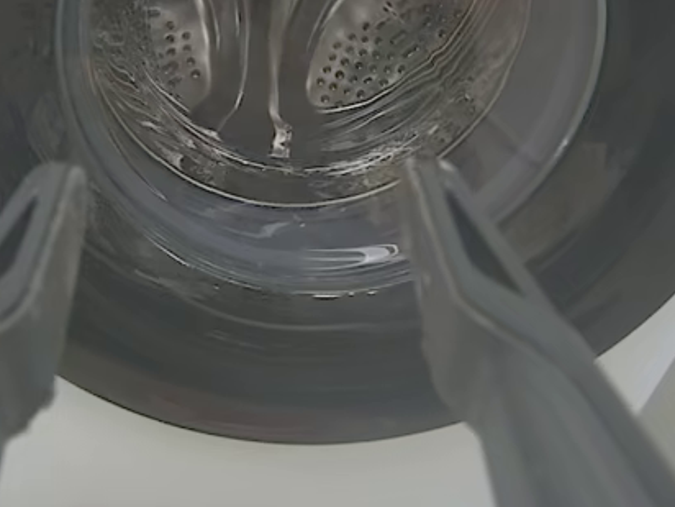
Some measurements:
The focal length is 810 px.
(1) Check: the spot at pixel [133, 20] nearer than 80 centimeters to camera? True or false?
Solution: True
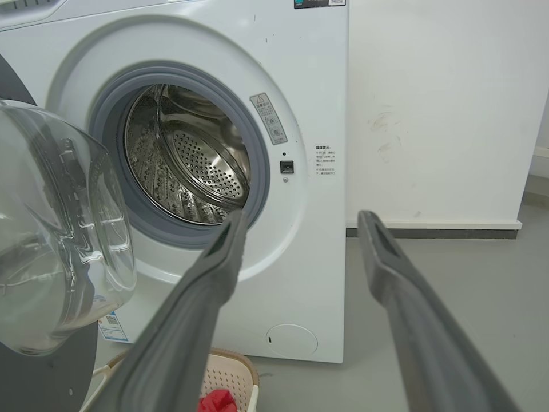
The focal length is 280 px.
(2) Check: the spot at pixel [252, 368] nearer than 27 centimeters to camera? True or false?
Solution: False
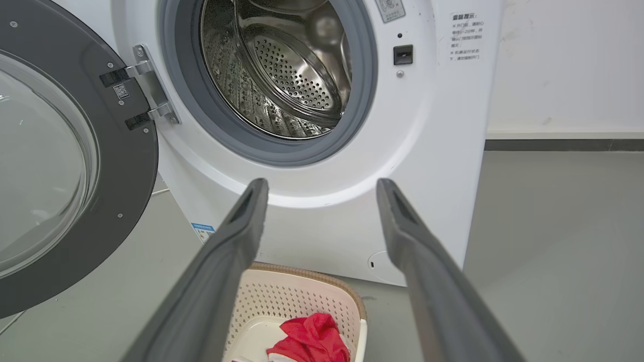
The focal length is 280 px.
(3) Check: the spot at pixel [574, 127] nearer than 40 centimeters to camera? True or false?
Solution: False
